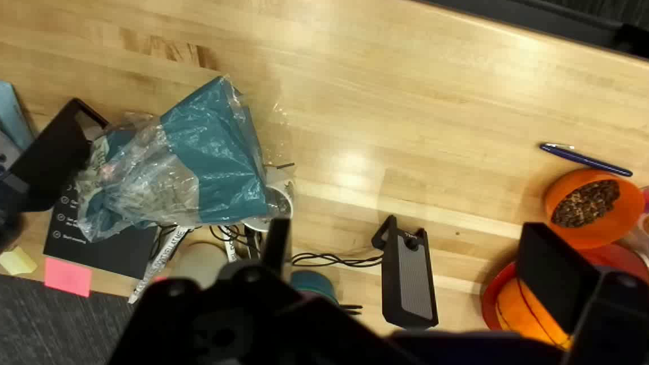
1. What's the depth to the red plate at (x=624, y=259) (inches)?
Around 25.0 inches
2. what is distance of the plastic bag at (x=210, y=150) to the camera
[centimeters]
Around 43.4 centimeters
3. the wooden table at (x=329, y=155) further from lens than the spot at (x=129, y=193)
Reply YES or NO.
YES
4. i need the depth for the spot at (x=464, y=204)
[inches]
Around 24.2 inches
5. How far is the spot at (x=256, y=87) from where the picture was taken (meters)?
Around 0.534 meters
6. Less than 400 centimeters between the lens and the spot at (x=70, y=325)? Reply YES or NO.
YES
